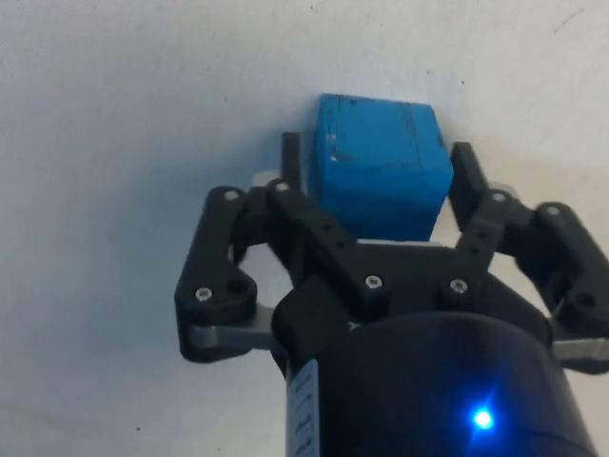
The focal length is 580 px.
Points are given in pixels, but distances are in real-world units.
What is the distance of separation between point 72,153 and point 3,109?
0.033m

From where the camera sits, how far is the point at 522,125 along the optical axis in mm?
264

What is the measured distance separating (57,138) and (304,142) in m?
0.113

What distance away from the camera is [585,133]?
26.7cm

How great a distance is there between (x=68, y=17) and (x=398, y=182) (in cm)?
14.4

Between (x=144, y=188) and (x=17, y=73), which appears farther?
(x=144, y=188)

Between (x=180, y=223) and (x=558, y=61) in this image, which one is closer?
(x=558, y=61)

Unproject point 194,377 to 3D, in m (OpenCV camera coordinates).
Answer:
(-0.077, 0.095, 0.400)

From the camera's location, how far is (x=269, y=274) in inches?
13.01

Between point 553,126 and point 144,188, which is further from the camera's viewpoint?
point 144,188

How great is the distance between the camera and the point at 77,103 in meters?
0.254

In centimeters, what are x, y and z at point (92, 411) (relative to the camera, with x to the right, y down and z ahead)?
(-15.7, 12.7, 42.9)

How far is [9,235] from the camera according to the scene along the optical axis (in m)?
0.308

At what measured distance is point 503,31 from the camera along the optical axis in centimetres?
23.4

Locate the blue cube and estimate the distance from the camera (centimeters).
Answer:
[382,162], 21.4 centimeters

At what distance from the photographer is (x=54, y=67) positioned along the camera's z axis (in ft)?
0.797

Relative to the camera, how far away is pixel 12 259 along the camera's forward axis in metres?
0.320

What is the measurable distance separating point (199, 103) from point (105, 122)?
44 mm
